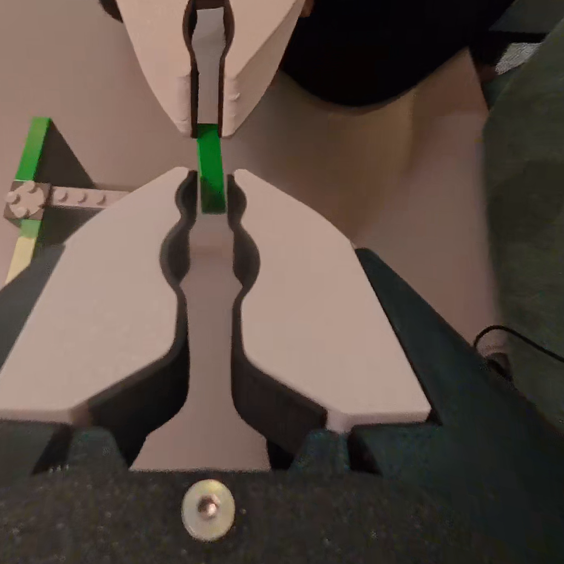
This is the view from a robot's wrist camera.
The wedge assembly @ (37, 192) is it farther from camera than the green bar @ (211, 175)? Yes
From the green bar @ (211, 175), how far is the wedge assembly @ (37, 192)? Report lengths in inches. Straight line: 3.2 inches.
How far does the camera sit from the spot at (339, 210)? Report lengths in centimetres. 25.1 centimetres, roughly.
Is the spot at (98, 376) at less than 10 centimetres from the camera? Yes
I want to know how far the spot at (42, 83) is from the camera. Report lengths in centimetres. It's 24.6 centimetres away.
